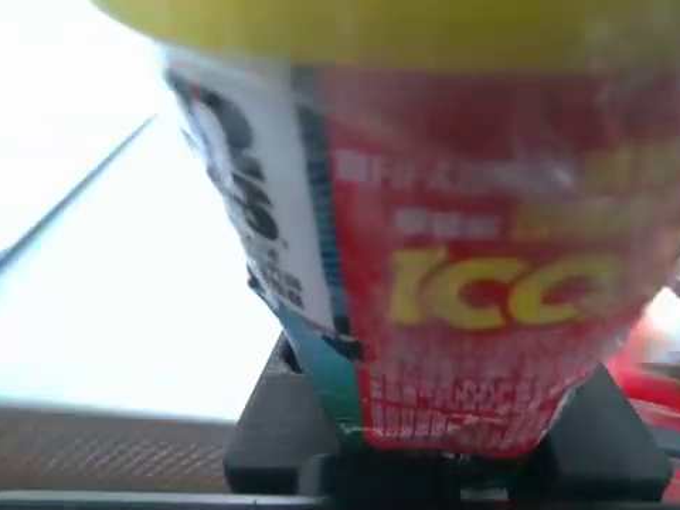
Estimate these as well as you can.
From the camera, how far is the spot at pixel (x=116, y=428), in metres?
0.330 metres
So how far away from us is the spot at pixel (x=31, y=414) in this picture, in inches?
13.5 inches
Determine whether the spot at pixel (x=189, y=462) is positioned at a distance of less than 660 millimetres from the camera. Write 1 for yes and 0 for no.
1
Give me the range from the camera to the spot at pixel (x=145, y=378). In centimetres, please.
33.0 centimetres
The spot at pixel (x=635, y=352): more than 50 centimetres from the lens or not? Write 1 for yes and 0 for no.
0
